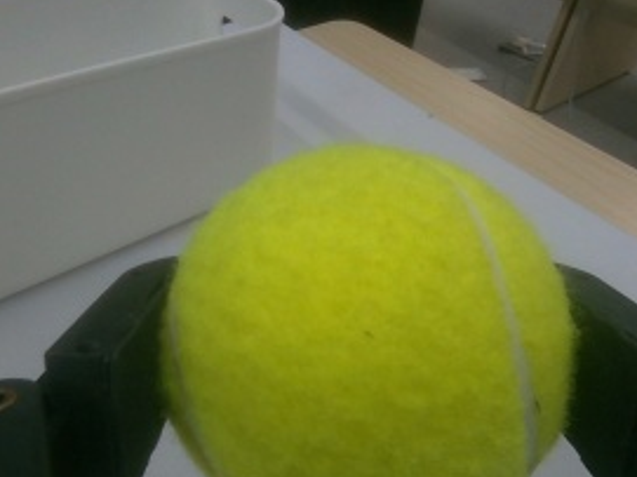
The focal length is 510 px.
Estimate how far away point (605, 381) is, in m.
0.068
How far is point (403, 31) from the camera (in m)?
1.323
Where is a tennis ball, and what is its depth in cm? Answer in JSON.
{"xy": [367, 330], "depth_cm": 5.4}
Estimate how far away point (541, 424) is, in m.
0.061
